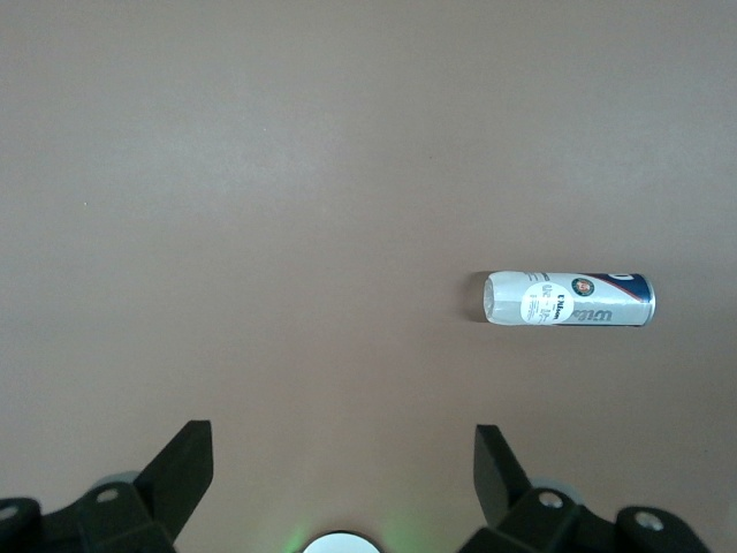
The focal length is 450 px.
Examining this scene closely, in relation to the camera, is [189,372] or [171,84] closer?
[171,84]

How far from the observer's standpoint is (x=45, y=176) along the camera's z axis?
0.644 meters

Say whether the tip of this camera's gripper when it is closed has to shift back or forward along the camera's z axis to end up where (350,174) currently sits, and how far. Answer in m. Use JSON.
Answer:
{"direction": "forward", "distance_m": 0.471}

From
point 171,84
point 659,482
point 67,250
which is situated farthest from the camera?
point 659,482

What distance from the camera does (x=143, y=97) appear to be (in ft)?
2.043

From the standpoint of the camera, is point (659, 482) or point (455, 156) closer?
point (455, 156)

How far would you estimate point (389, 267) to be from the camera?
25.88 inches

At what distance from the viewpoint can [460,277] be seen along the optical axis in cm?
65.8

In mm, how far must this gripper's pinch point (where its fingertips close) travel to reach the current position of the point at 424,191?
517

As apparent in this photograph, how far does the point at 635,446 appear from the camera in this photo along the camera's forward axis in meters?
0.698

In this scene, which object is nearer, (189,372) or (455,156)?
(455,156)

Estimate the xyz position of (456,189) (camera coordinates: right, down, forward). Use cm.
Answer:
(12.0, -13.1, 63.6)

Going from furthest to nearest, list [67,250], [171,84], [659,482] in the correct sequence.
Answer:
[659,482] → [67,250] → [171,84]

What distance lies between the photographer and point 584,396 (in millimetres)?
686

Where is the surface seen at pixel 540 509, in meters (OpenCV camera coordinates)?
(0.038, 0.052, 0.101)

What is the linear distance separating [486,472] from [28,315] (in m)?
0.784

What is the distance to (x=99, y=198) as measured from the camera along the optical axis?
0.648 meters

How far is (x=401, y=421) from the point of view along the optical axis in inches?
27.50

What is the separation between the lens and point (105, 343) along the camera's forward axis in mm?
687

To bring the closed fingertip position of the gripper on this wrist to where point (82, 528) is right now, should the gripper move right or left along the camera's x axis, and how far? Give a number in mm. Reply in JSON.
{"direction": "left", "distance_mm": 52}

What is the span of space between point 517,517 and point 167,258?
26.05 inches

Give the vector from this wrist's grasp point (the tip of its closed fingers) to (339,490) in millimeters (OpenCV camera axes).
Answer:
(-43, 277, 557)

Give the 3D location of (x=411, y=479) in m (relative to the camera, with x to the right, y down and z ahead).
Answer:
(0.064, 0.319, 0.716)

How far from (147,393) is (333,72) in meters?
0.561

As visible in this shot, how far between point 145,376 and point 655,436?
80.6 cm

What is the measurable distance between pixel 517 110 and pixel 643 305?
0.314 m

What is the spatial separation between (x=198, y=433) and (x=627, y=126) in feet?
2.237
